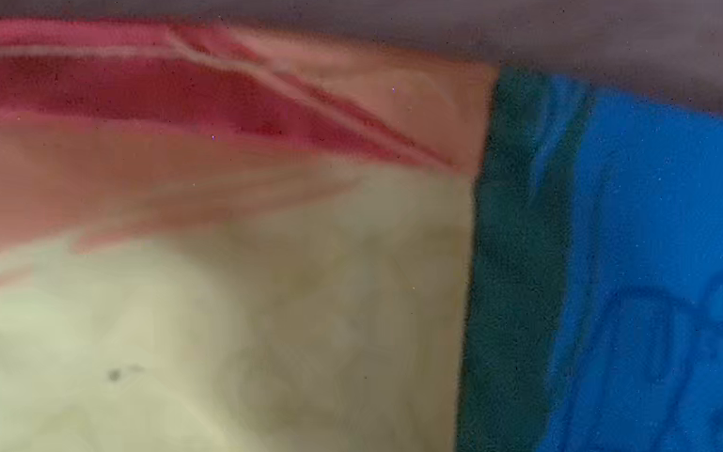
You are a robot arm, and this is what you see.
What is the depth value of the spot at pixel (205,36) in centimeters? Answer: ~8.0 centimetres
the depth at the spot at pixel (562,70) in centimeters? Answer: ~7.7 centimetres
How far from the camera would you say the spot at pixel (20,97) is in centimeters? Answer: ~7.7 centimetres
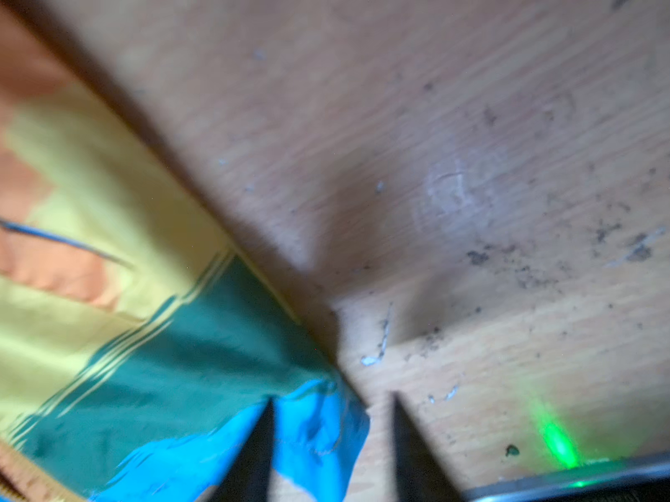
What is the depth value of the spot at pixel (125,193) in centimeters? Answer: ~7.8 centimetres
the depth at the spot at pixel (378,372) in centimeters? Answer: ~11.8 centimetres
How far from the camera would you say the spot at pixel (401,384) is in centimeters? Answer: ~12.0 centimetres
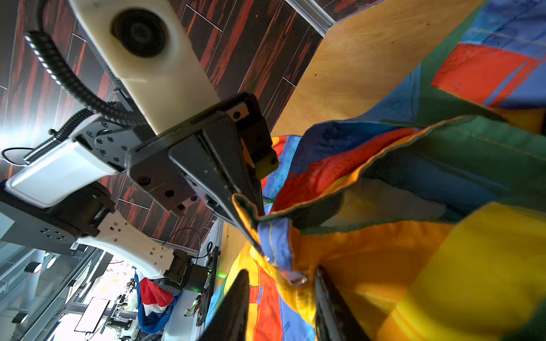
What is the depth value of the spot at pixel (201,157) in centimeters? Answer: ~10.9 centimetres
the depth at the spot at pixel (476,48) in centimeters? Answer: ~11.6 centimetres
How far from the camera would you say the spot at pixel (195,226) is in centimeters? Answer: ~87.8 centimetres
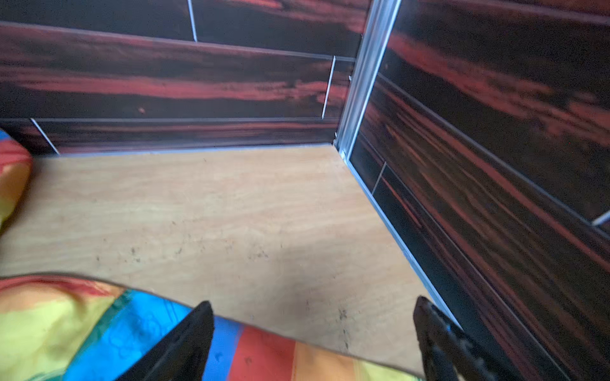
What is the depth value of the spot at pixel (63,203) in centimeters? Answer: ~26.6 centimetres
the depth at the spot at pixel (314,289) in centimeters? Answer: ~24.2 centimetres
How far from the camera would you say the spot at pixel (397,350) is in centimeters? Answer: ~21.3 centimetres
